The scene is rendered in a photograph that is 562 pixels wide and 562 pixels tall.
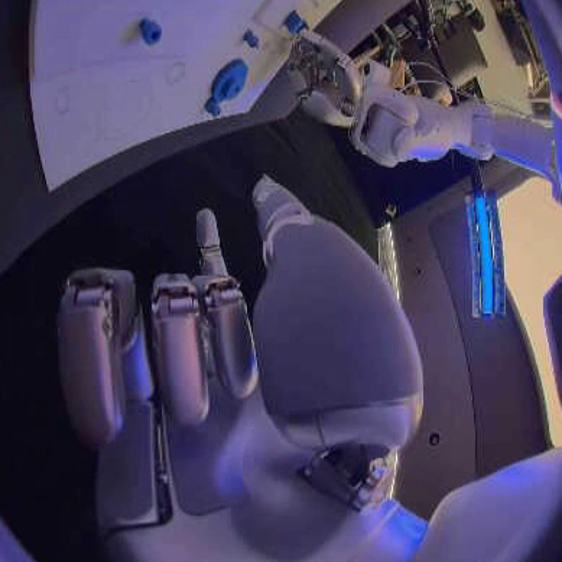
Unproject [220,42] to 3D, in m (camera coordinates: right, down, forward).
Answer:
(-0.062, -0.210, 0.141)

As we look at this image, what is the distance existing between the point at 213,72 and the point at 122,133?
0.426ft

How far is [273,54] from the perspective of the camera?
23.1cm

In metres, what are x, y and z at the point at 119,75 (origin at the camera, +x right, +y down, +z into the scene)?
(-0.130, -0.133, 0.085)

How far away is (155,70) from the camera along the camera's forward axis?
11.2cm

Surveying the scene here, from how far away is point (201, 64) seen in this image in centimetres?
15.2

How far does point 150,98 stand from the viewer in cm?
13.7

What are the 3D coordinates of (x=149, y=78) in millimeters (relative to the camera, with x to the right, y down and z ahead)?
(-122, -152, 115)

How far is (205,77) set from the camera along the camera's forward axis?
0.576ft

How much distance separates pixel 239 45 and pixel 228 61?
2.3 cm

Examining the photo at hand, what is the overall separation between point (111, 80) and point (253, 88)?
0.283m

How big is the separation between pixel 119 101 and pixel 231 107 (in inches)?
9.56

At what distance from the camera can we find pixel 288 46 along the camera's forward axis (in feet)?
0.776

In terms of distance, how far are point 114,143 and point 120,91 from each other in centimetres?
6.1

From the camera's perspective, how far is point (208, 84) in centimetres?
19.3

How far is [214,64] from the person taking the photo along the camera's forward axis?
0.545 feet

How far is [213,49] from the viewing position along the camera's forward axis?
0.471 ft
